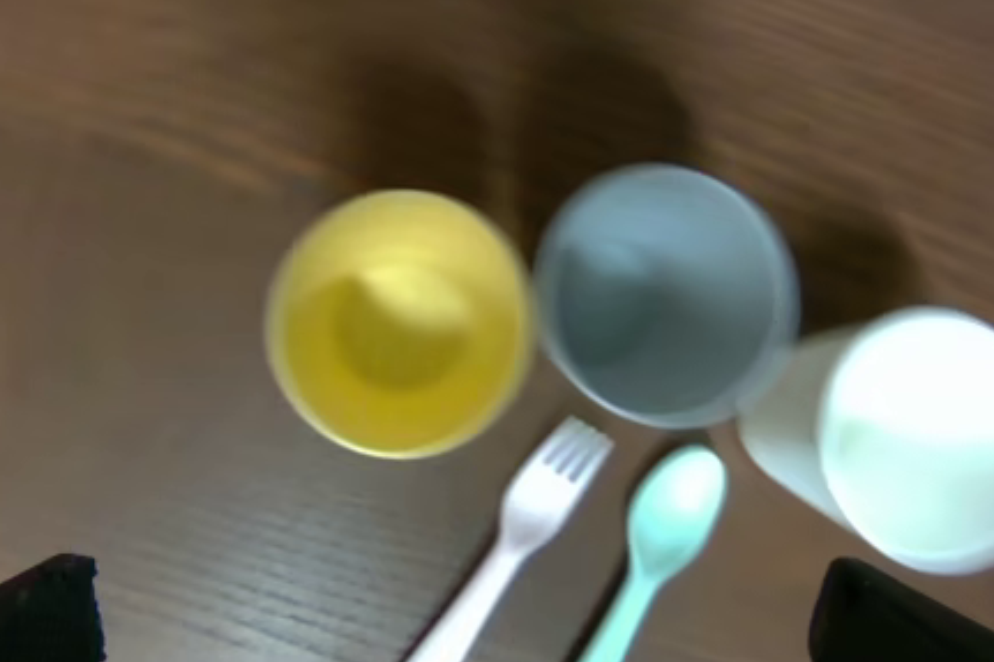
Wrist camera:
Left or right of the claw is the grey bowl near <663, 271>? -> Right, judging by the image.
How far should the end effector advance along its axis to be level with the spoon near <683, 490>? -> 0.18 m more.
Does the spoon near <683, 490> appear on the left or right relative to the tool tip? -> From what I can see, right.
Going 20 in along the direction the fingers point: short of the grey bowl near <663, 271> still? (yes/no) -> no
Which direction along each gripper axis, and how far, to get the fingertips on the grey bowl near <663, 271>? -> It's 0.09 m to the right, 0.04 m down and 0.21 m forward.
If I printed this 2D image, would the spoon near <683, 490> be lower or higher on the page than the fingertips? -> In the 2D image, the spoon near <683, 490> appears higher than the fingertips.
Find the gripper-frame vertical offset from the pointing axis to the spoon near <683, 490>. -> For the arm to point straight at the spoon near <683, 490>, its up/down shift in the gripper's own frame is 0.12 m down.
